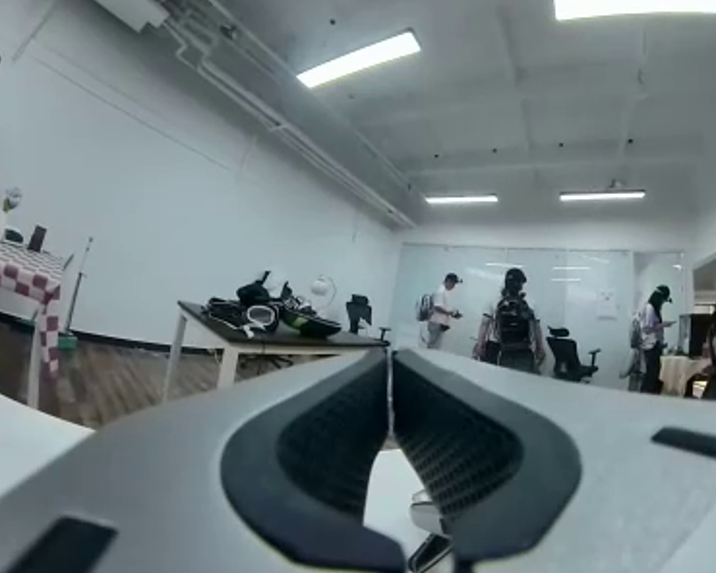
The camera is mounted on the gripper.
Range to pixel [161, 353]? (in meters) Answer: 2.75m
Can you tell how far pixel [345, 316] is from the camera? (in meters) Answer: 5.05m
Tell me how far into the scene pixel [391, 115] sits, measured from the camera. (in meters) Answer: 3.47m
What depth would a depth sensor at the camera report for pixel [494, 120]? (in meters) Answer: 3.16m
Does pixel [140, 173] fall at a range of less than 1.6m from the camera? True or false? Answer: False
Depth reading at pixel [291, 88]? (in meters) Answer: 3.09m
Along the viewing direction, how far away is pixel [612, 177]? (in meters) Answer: 3.42m
